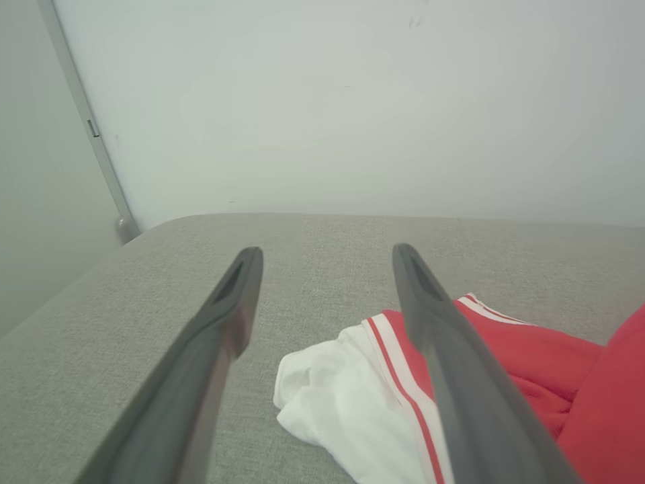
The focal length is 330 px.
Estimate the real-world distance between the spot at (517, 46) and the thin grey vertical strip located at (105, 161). Roughly 85.0 centimeters in a straight line.
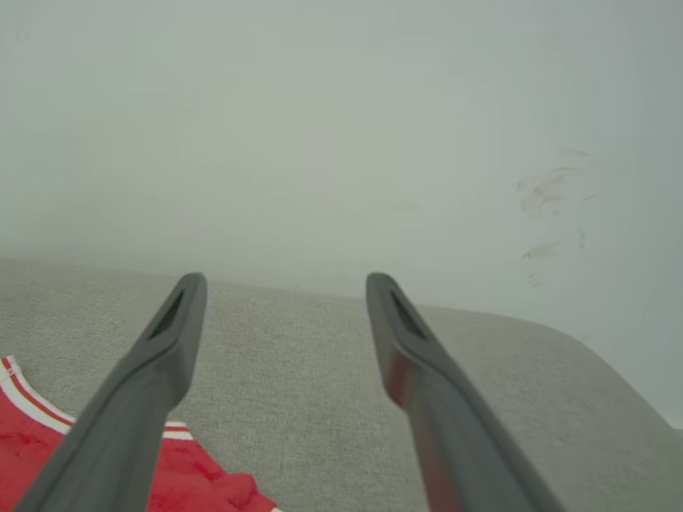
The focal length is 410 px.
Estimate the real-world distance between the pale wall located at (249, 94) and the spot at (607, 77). Roughly 46.2 centimeters in a straight line.
